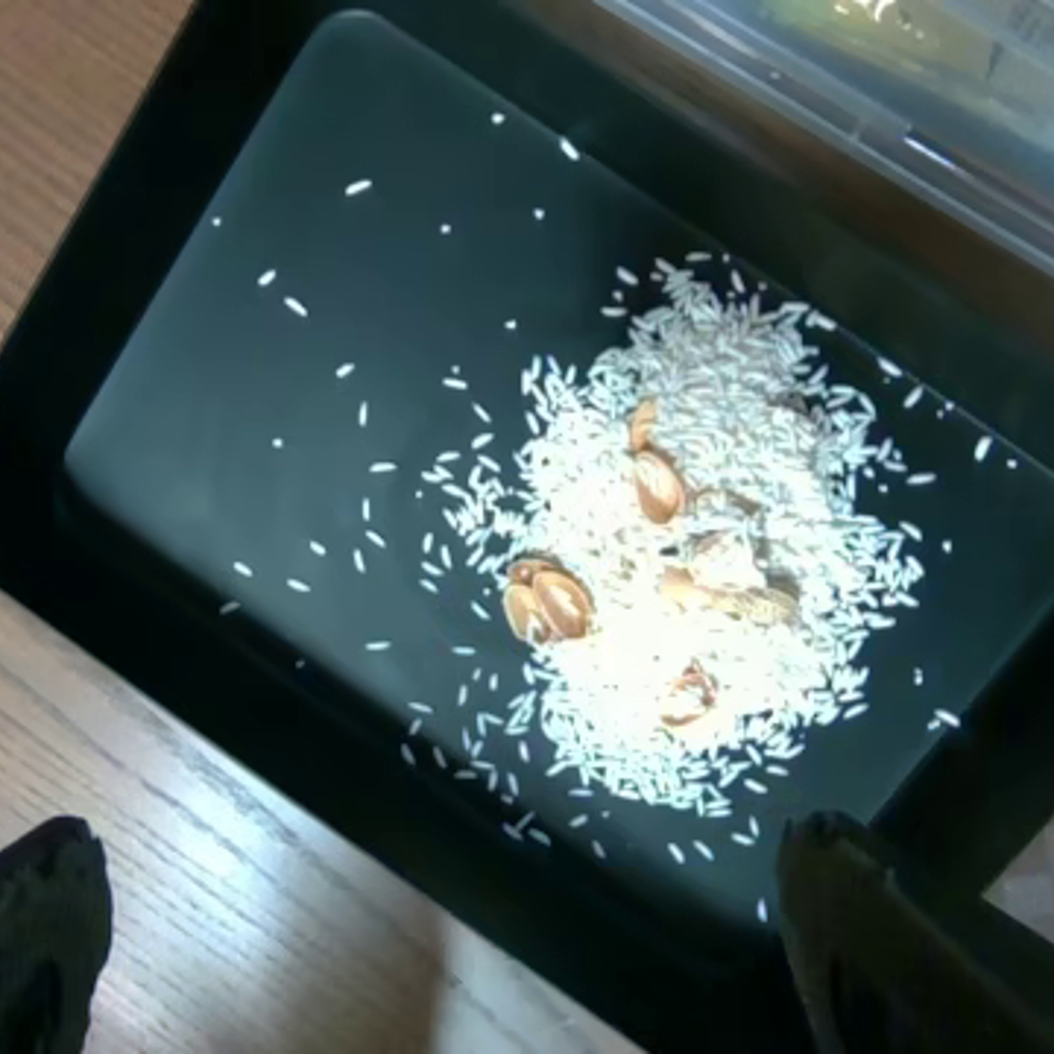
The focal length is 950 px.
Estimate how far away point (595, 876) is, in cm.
27.5
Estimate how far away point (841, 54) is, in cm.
22.5
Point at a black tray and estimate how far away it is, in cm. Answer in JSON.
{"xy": [112, 496], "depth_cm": 28.1}
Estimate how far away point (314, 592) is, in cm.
27.6
